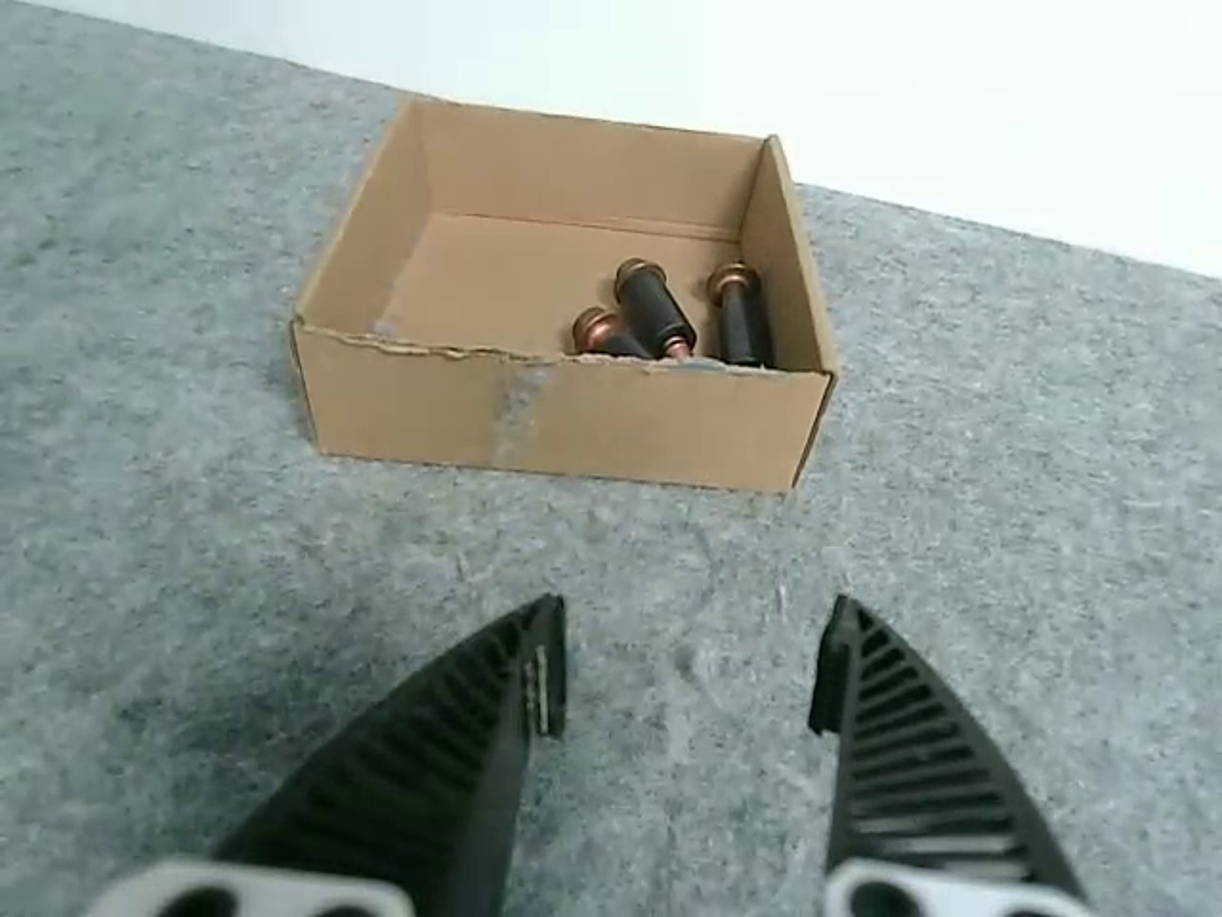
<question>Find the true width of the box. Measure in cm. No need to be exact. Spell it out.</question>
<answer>Fifteen centimetres.</answer>
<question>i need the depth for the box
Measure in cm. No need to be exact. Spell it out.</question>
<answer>Twenty-five centimetres.</answer>
